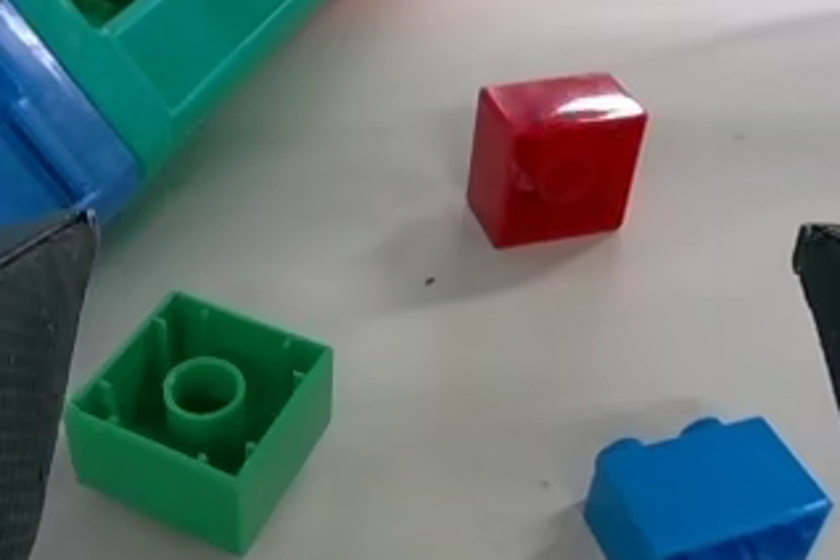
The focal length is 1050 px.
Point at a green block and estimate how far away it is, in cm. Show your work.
Location: (196, 426)
Edges: (150, 513), (244, 317)
Span in the image = sqrt((244 - 150)^2 + (513 - 317)^2) = 217 px
Real span ≈ 3.5 cm
Distance = focal length * real span / span in the image = 1050 * 3.5 / 217 = 16.9 cm
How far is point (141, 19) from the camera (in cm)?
21.3
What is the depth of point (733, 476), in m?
0.17
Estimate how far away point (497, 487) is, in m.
0.18
